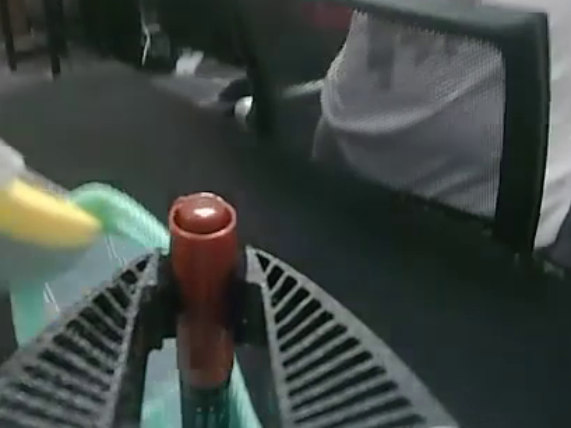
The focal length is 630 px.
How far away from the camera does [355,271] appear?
468 millimetres

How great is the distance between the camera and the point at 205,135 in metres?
0.60

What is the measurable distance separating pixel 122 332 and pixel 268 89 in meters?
0.64

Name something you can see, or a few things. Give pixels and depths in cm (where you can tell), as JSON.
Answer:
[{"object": "mesh chair", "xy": [369, 2]}, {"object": "brown pen", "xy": [203, 280], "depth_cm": 12.4}]

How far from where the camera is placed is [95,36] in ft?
7.58

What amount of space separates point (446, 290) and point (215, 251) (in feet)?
1.19

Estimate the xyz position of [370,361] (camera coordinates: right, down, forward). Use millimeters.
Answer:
(13, 22, 98)

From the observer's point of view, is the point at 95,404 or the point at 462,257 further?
the point at 462,257

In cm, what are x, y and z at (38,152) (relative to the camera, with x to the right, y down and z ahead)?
(-22.1, -5.5, 55.5)

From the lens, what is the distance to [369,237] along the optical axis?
499mm

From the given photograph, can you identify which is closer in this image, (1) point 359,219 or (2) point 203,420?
(2) point 203,420

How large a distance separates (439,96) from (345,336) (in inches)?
20.40

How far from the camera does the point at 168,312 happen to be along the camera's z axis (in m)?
0.13

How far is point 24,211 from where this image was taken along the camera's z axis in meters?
0.14

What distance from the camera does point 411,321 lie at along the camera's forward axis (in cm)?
43.5

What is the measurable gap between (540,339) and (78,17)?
2268 millimetres

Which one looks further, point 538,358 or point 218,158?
point 218,158

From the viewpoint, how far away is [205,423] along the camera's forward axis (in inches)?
5.74
